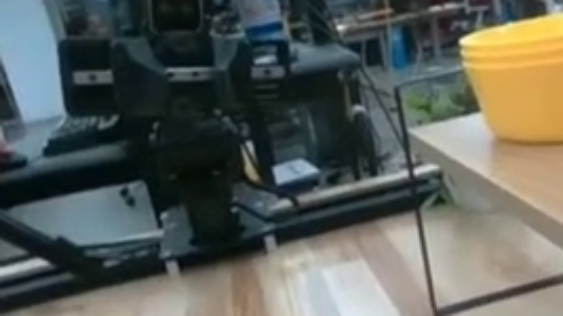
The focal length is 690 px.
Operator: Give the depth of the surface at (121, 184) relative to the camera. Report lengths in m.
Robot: 1.282 m
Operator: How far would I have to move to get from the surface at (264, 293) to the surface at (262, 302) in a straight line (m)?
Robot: 0.016 m
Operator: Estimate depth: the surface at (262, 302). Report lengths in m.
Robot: 0.618 m
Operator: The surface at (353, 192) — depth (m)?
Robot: 0.840 m
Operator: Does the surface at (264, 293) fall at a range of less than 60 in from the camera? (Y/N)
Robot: Y
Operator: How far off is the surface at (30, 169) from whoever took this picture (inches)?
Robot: 50.3 in
